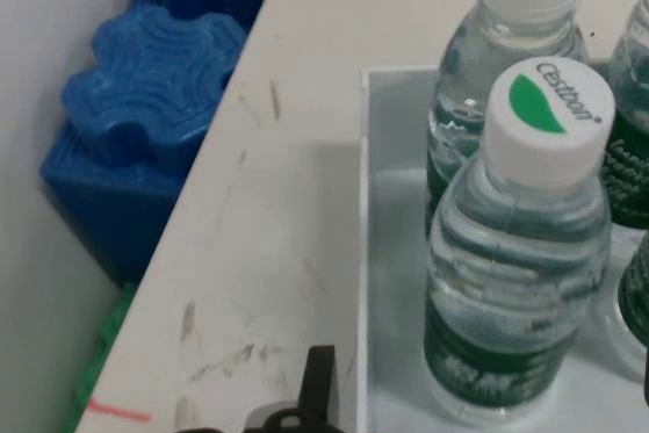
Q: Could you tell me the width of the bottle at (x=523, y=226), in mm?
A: Approx. 55 millimeters.
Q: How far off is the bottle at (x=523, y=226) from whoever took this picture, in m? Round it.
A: Approx. 0.20 meters.
